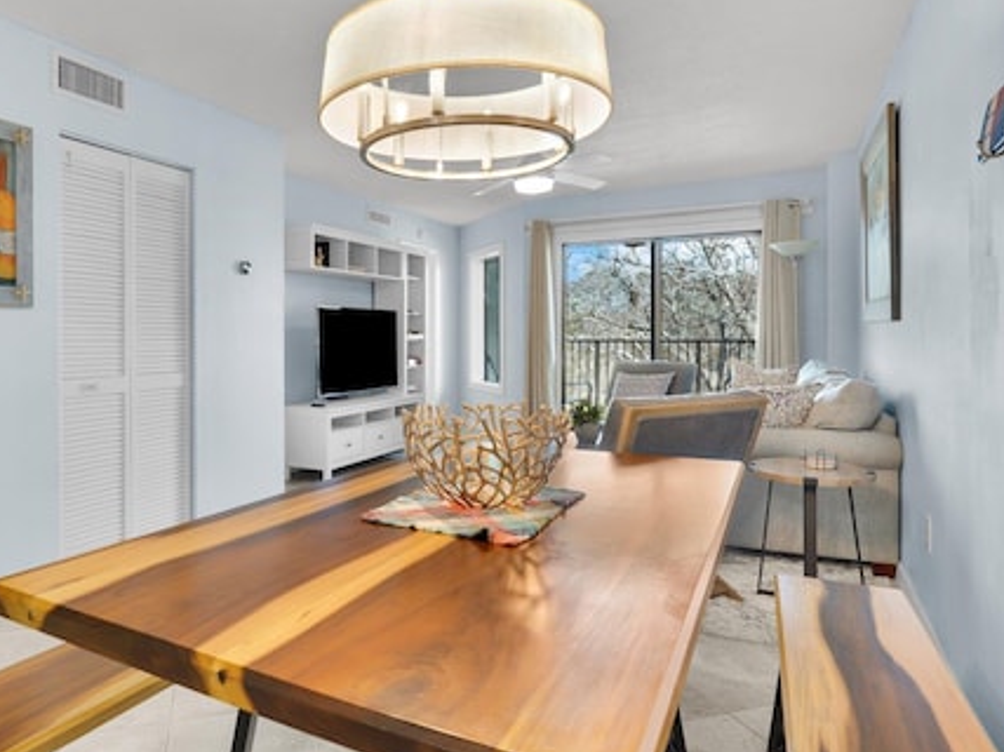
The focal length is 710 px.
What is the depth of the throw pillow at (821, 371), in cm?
455.5
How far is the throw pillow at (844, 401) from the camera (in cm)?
327.3
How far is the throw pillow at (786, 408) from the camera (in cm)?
342.6
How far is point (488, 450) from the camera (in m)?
1.36
